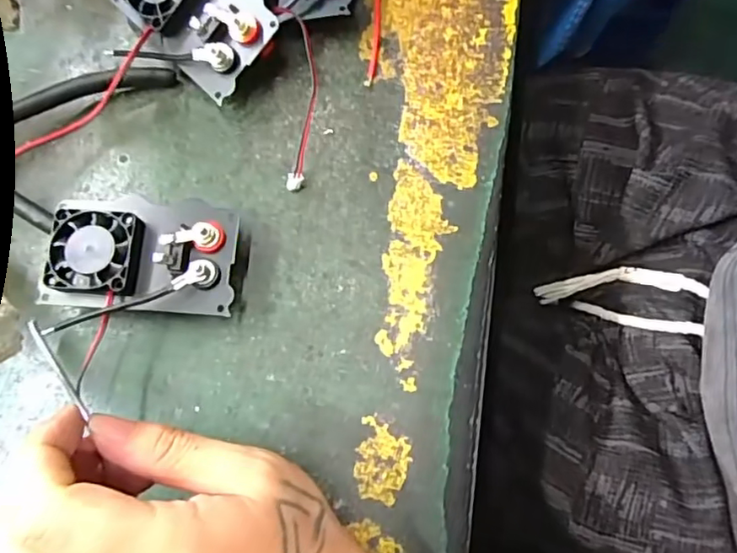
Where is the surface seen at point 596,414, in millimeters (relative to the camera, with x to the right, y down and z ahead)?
(147, 89, 367)

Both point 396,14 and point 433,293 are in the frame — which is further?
point 396,14

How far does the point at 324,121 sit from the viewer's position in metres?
0.321

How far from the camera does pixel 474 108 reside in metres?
0.319

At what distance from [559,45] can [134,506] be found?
756 mm

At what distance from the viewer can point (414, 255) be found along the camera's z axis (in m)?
0.301

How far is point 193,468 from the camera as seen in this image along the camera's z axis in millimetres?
210

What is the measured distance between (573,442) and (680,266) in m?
0.139

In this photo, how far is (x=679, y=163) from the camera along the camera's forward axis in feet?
1.247

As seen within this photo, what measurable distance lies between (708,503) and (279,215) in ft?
0.969

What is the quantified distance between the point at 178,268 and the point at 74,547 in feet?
0.446

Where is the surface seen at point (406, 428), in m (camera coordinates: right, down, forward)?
(0.018, 0.075, 0.280)

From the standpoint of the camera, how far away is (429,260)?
0.984ft

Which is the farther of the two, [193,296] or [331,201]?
[331,201]

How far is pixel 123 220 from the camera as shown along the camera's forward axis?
10.94 inches

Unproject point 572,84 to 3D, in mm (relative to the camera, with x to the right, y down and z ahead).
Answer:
(162, -152, 454)

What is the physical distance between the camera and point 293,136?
0.320 meters

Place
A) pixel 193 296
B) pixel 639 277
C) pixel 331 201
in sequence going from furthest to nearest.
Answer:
pixel 639 277 → pixel 331 201 → pixel 193 296

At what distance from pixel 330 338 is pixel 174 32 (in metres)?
0.190

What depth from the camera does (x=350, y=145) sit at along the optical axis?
31.8cm

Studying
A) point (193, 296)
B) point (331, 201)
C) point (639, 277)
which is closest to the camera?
point (193, 296)

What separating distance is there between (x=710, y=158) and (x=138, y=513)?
390 mm

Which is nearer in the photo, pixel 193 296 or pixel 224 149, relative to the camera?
pixel 193 296
